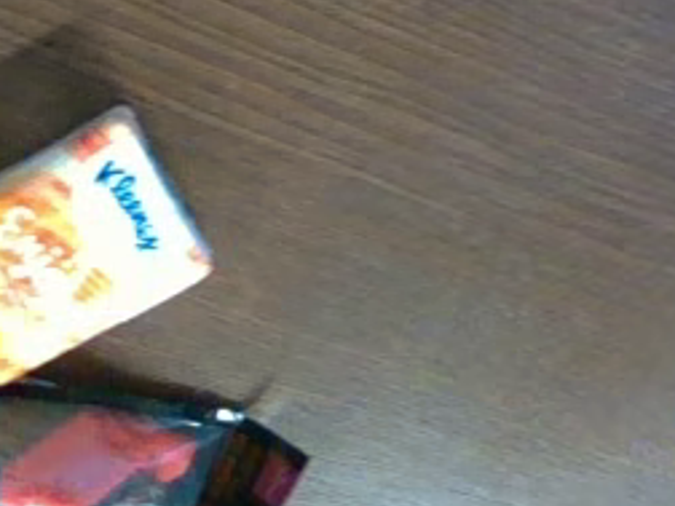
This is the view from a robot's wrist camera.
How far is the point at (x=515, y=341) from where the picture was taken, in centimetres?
I'd estimate 29.7 cm.
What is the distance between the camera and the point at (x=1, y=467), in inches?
About 9.1 in.
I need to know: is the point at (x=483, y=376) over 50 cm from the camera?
No
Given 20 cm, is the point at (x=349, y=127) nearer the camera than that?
No
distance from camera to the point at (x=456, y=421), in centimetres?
The point at (x=456, y=421) sits about 30.0 cm away.
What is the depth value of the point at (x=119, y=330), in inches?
I'd estimate 10.7 in.
